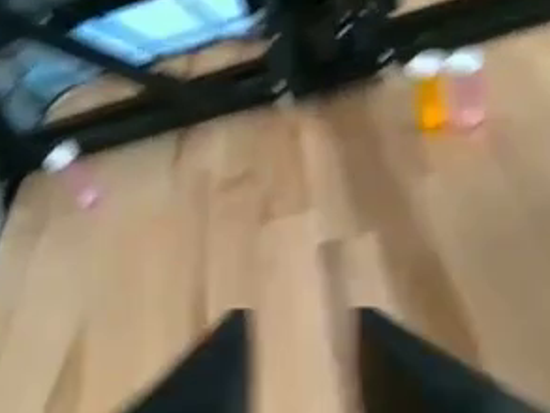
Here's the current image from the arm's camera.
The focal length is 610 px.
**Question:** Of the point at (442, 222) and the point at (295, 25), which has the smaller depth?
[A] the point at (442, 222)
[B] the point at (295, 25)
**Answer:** A

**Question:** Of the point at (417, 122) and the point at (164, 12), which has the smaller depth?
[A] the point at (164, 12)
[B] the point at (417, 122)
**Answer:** B

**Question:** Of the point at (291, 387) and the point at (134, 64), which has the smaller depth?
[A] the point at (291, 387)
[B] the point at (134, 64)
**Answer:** A

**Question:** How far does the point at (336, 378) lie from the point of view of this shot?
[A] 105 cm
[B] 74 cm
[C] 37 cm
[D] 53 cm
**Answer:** C

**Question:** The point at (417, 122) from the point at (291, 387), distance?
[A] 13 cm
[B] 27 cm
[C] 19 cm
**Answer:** B

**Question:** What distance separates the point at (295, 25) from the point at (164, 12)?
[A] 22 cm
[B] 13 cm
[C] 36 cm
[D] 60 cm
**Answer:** C

